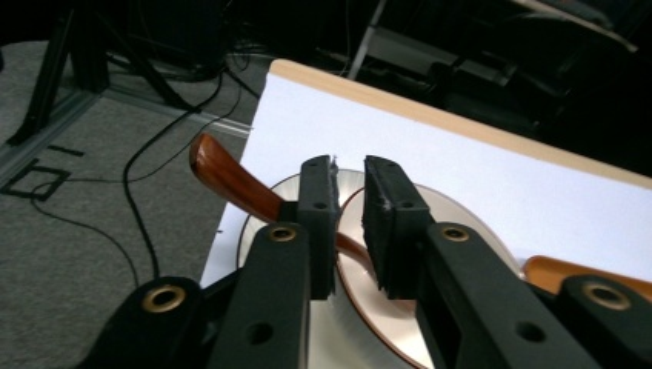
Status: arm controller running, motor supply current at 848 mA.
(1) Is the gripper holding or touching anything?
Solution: The jaws are around a reddish-brown wooden utensil that looks like a spoon, but it isn't clear whether they are touching it.
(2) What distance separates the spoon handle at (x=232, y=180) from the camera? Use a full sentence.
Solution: The distance between the lens and the spoon handle at (x=232, y=180) is 105 millimetres.
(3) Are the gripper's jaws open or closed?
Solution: Slightly open
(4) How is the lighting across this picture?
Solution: The white table surface is brightly lit, while the background at the top is very dark.
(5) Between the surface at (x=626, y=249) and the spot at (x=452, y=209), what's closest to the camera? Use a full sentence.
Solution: The nearer to the camera, of the surface at (x=626, y=249) and the spot at (x=452, y=209), is the spot at (x=452, y=209).
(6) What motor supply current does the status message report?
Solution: The status message reports a motor supply current of 848 mA.
